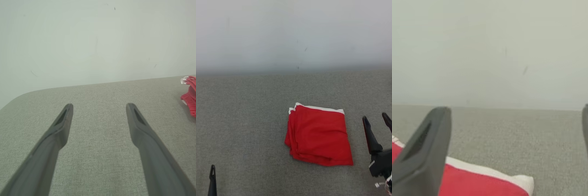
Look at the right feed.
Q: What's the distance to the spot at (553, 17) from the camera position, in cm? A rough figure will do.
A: The depth is 56 cm.
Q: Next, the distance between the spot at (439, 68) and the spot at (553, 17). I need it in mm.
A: Just about 249 mm.
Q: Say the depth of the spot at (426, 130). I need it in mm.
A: The spot at (426, 130) sits about 102 mm away.
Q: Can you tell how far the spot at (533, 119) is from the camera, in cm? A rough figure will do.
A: 43 cm, roughly.
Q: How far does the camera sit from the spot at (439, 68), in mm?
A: 669 mm from the camera.
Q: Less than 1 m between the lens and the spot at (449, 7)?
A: yes
